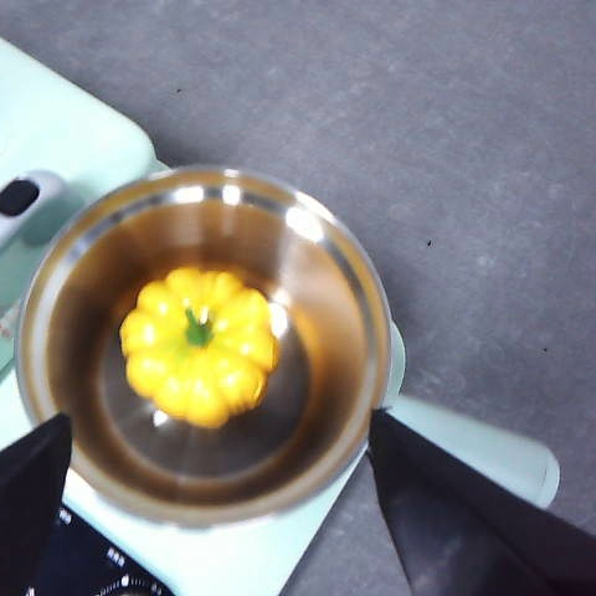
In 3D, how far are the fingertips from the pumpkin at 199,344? 0.141m
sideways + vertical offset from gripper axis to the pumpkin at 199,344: left by 0.010m, down by 0.045m
